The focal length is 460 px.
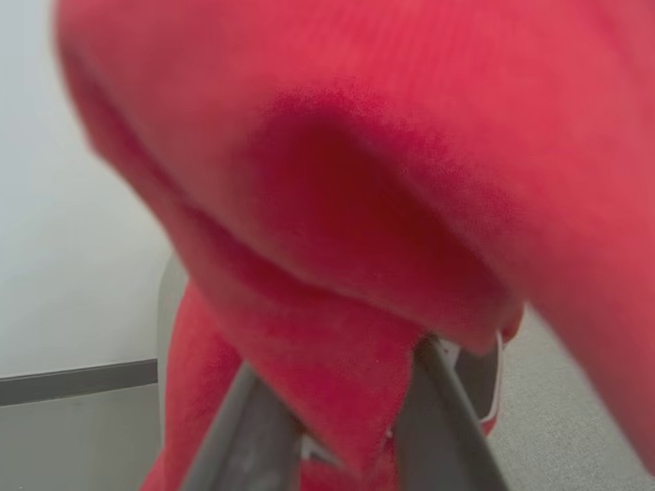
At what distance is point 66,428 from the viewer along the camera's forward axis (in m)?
0.673

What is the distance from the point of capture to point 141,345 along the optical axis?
2.474ft

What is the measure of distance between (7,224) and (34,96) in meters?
0.171

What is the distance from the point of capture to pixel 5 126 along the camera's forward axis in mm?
567

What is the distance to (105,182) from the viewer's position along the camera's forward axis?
0.629 metres

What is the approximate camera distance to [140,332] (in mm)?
743

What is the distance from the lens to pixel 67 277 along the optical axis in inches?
26.37

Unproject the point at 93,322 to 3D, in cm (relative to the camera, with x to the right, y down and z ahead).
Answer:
(-35.1, 11.6, 71.1)

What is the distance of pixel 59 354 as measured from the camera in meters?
0.715

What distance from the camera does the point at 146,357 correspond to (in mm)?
765

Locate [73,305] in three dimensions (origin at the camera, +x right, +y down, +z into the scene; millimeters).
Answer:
(-368, 88, 689)

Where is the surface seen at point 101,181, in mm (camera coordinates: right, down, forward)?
(-297, -85, 627)

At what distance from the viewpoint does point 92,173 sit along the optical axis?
61.9 centimetres

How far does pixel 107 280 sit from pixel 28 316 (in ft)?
0.384
